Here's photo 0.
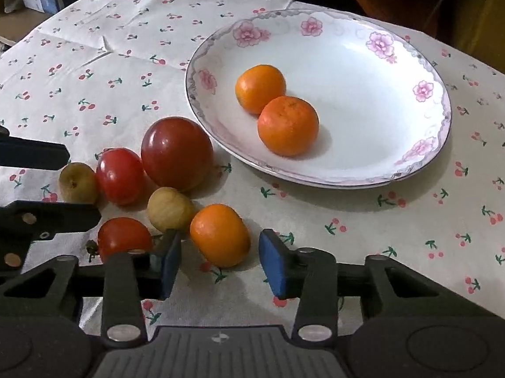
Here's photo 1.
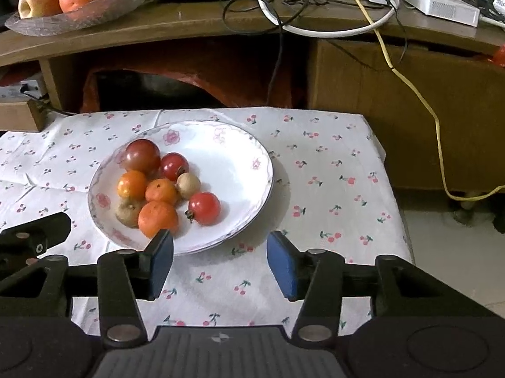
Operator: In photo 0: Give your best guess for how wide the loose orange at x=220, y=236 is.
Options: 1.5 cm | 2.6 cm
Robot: 2.6 cm
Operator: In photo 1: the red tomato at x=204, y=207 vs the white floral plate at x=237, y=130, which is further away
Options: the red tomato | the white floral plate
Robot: the white floral plate
